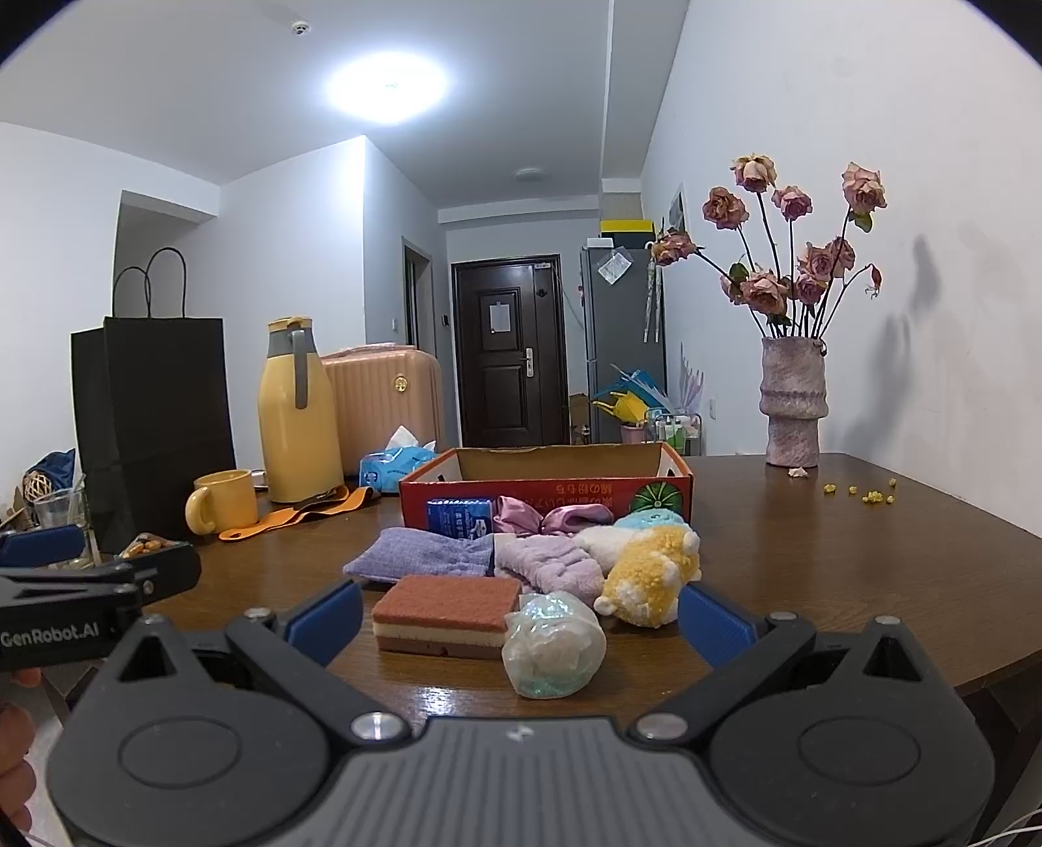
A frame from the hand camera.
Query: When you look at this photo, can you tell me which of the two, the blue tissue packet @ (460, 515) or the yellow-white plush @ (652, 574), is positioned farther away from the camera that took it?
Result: the blue tissue packet
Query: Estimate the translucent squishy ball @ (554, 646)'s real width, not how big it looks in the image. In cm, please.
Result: 6.2 cm
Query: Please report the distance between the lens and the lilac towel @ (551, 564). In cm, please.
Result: 37.2 cm
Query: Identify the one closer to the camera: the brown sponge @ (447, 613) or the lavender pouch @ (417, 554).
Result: the brown sponge
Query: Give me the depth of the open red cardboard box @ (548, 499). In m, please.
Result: 0.527 m
